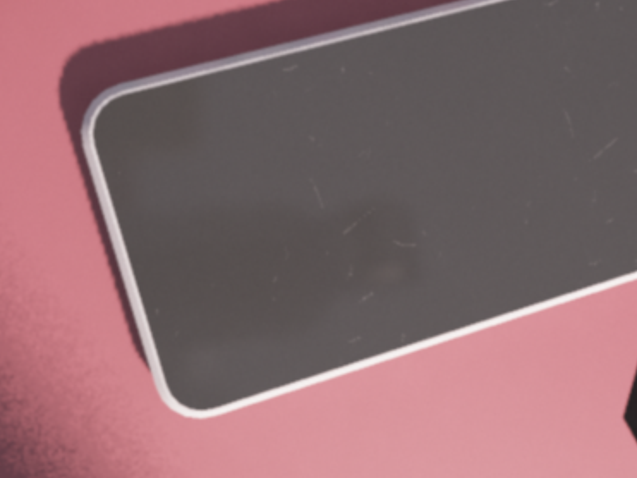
Input: Guess how far the point at 491,353 is from the lens.
Output: 6.9 inches
Input: Quick one: the point at 509,394 nearer the lens than the point at 251,282? Write 1 for yes and 0 for no.
Output: 0
Input: Can you tell how far the phone at 418,174 is from the camera?
Output: 6.1 inches
Input: I want the one farther from the camera, the point at 35,373 or the point at 576,372.
Output: The point at 576,372
Input: Depth to the point at 42,50, please.
Output: 5.5 inches
Input: Any idea how far the phone at 418,174 is from the point at 576,372?
Output: 2.6 inches
Input: If you measured straight from the point at 491,353 to the point at 251,282 with a ruler, what would you get?
Output: 2.5 inches
